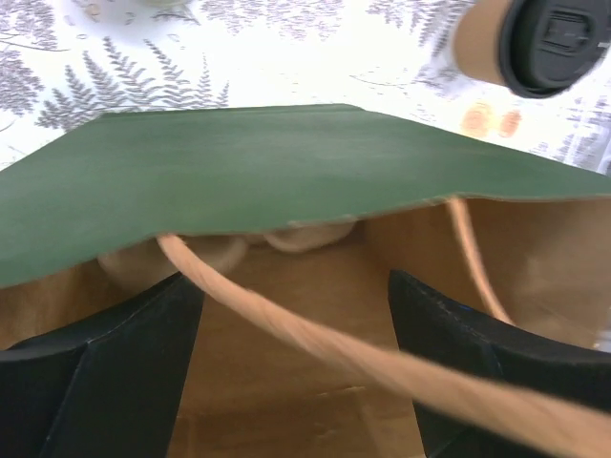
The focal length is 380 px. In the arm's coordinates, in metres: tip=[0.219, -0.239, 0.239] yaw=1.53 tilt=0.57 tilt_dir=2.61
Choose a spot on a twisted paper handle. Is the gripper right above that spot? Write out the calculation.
Twisted paper handle: pixel (557, 426)
Spot straight below the gripper: (229, 165)
Error right in the picture: about 0.014 m
Error up in the picture: about 0.024 m, ignoring height (the point only appears below the landing spot because of the viewpoint)
Picture right, in the arm's axes = (cos(yaw), sin(yaw)) = (cos(1.53), sin(1.53)) = (0.041, 0.999)
Picture up, in the arm's axes = (-sin(yaw), cos(yaw)) = (-0.999, 0.041)
Move = error right * picture right + error up * picture up = 0.014 * (0.041, 0.999) + 0.024 * (-0.999, 0.041) = (-0.023, 0.015) m
Target = tip + move = (0.219, -0.239) + (-0.023, 0.015) = (0.196, -0.224) m
Length of the move = sqrt((-0.023)^2 + 0.015^2) = 0.027 m
Lined up (within 0.02 m)? 0.027 >= 0.02, so no
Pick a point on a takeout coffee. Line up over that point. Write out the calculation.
Takeout coffee: pixel (531, 47)
Spot straight below the gripper: (229, 165)
Error right in the picture: about 0.198 m
Error up in the picture: about 0.096 m
Picture right, in the arm's axes = (cos(yaw), sin(yaw)) = (cos(1.53), sin(1.53)) = (0.041, 0.999)
Picture up, in the arm's axes = (-sin(yaw), cos(yaw)) = (-0.999, 0.041)
Move = error right * picture right + error up * picture up = 0.198 * (0.041, 0.999) + 0.096 * (-0.999, 0.041) = (-0.088, 0.202) m
Target = tip + move = (0.219, -0.239) + (-0.088, 0.202) = (0.131, -0.037) m
Length of the move = sqrt((-0.088)^2 + 0.202^2) = 0.220 m
Lined up before moving (within 0.02 m)? 0.220 >= 0.02, so no
